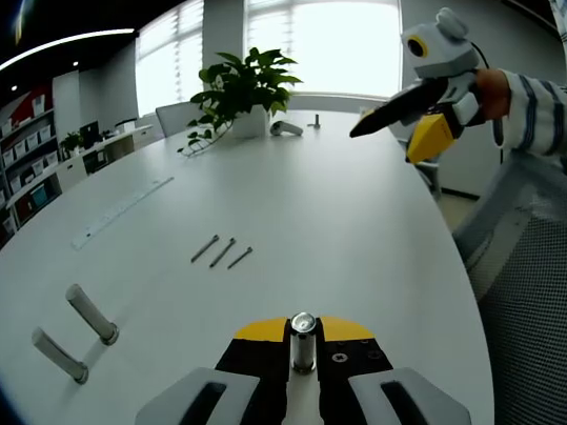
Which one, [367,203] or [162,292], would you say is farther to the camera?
[367,203]

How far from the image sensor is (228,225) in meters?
0.304

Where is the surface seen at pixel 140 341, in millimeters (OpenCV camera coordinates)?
(-134, 115, 148)

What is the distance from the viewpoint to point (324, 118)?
1.277 m

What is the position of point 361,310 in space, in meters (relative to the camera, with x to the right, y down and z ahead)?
(0.068, 0.087, 0.176)

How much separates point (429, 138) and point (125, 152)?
342.3cm

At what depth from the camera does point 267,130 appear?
0.864 m

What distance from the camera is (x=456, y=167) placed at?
6.058 ft

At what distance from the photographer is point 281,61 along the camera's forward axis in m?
0.673

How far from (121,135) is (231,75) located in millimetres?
2687

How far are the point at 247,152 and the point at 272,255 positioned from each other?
0.457m

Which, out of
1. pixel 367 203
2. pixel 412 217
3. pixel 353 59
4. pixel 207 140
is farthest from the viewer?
pixel 353 59

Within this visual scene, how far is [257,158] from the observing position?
0.571 metres

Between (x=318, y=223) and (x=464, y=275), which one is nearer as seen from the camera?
(x=464, y=275)

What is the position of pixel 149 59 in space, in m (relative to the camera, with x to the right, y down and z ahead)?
(-2.274, -2.550, 2.554)

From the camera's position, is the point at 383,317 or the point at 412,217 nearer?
the point at 383,317

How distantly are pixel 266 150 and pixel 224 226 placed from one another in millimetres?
383

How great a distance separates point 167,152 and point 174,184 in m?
0.408

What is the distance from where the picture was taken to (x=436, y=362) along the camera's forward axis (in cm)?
11.7

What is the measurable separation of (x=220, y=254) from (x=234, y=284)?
0.166 feet

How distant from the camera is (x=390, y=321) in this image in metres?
0.162

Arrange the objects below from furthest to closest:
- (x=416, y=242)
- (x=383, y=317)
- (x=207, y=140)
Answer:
(x=207, y=140)
(x=416, y=242)
(x=383, y=317)

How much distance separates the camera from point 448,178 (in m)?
1.934
